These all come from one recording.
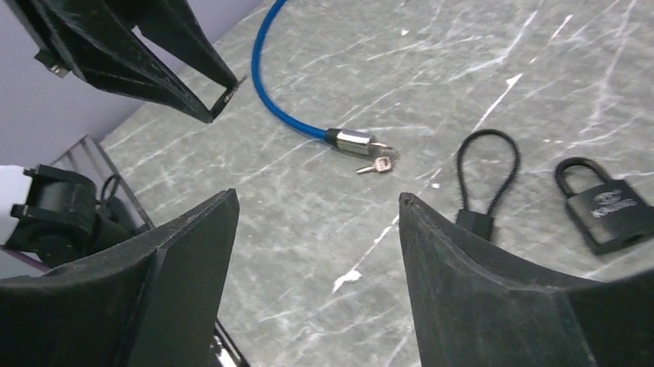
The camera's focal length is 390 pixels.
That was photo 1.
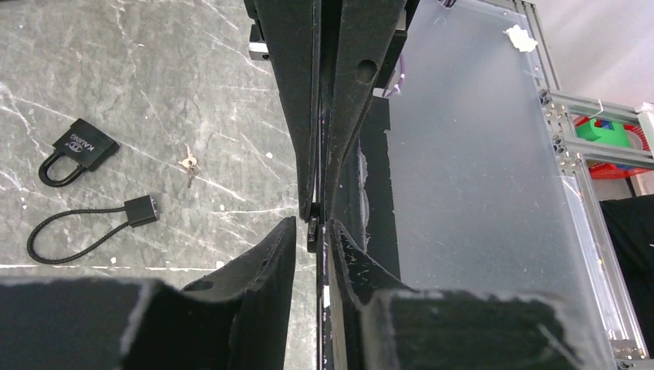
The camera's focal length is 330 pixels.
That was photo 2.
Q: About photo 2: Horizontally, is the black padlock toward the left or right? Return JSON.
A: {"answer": "left"}
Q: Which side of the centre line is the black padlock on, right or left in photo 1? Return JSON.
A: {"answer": "right"}
